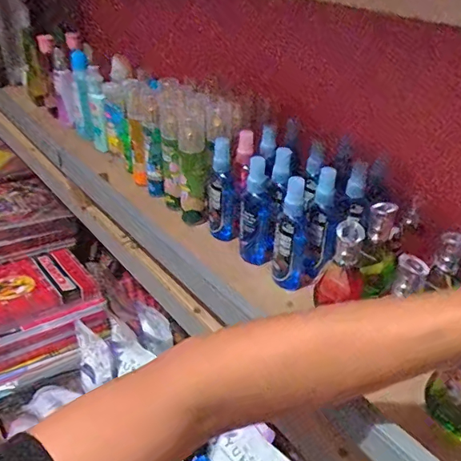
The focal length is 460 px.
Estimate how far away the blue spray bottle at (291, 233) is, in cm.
53.9
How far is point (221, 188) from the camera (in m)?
0.60
